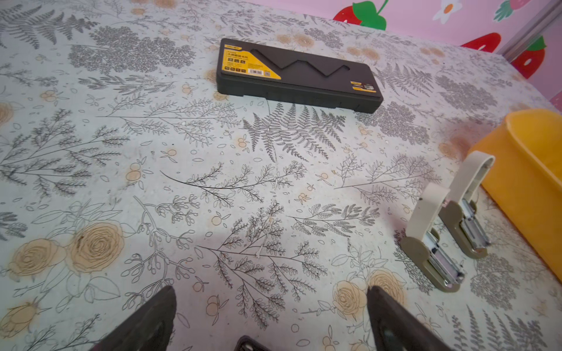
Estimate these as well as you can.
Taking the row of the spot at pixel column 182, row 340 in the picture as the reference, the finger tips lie above it.
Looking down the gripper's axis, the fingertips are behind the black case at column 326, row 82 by 26 centimetres.
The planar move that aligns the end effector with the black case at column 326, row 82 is 8 centimetres right and 8 centimetres up.
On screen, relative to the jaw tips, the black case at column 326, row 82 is higher.
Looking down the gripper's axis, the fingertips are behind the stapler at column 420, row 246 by 9 centimetres.
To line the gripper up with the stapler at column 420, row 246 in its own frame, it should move 15 centimetres right and 5 centimetres down.
